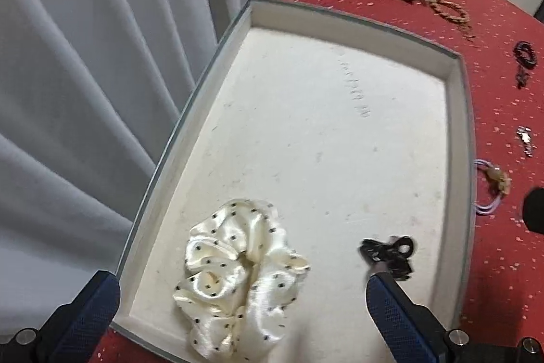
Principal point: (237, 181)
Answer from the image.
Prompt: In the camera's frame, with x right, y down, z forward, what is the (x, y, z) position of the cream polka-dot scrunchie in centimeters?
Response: (-0.1, 5.1, 15.6)

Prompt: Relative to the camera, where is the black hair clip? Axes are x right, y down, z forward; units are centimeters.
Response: (9.3, 4.1, 17.1)

